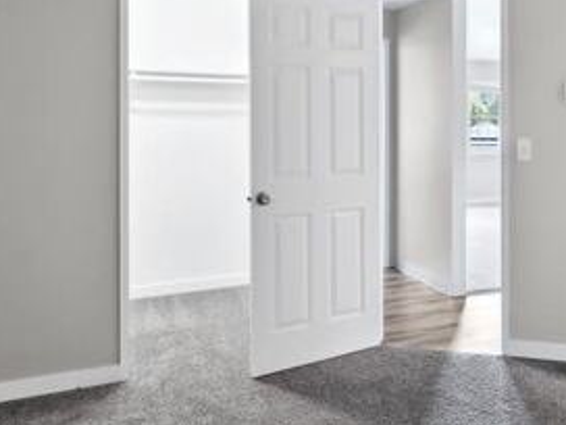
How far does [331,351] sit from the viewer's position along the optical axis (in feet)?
13.8

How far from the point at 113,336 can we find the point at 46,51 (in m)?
1.42

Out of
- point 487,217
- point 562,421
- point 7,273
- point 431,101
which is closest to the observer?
point 562,421

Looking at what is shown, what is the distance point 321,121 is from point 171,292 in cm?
285

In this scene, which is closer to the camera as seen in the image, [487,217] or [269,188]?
[269,188]

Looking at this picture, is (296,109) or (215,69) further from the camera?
(215,69)

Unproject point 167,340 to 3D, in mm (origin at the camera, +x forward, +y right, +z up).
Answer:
(4916, -685, -794)

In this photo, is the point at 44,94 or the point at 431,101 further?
the point at 431,101

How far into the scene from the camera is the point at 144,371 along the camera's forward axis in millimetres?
4218

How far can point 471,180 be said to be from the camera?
889 centimetres

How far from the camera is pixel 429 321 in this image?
4940 millimetres

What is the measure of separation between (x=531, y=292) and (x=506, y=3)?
158cm

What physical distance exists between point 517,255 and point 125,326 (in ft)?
6.79

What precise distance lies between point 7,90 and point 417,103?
3.50m

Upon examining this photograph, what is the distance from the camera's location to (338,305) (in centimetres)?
423

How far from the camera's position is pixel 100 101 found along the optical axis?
3.97 meters

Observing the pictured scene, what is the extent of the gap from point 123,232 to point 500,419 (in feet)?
6.77

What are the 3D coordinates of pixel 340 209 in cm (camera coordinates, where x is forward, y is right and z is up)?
(421, 32, 2)

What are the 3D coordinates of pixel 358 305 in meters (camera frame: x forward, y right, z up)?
(4.31, 0.44, -0.53)

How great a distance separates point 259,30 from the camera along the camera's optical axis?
12.8 feet

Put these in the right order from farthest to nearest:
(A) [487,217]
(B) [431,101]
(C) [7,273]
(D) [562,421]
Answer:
(A) [487,217] → (B) [431,101] → (C) [7,273] → (D) [562,421]

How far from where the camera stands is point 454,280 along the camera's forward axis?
5.73 meters

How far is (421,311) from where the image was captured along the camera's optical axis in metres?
5.25
